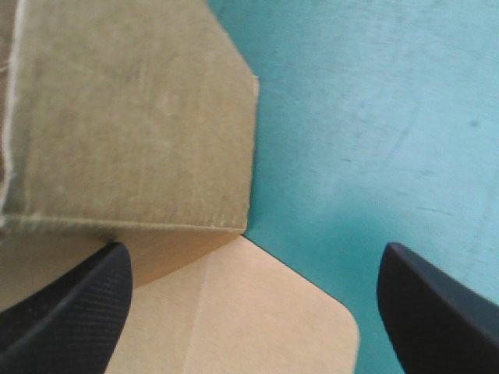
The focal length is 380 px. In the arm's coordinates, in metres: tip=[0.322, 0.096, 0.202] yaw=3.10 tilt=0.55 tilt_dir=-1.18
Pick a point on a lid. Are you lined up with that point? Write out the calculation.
Lid: pixel (235, 319)
Going straight down, the gripper lands at: (298, 245)
Offset right in the image ≈ -0.040 m
Offset up in the image ≈ -0.048 m
Image right, in the arm's axes = (cos(yaw), sin(yaw)) = (cos(3.10), sin(3.10)) = (-0.999, 0.042)
Image up, in the arm's axes = (-sin(yaw), cos(yaw)) = (-0.042, -0.999)
Move = offset right × image right + offset up × image up = -0.040 × (-0.999, 0.042) + (-0.048) × (-0.042, -0.999) = (0.042, 0.046) m
Target = tip + move = (0.322, 0.096) + (0.042, 0.046) = (0.364, 0.142) m
Length of the move = √(0.042² + 0.046²) = 0.062 m
Lined up (within 0.02 m)? 0.062 ≥ 0.02, so no
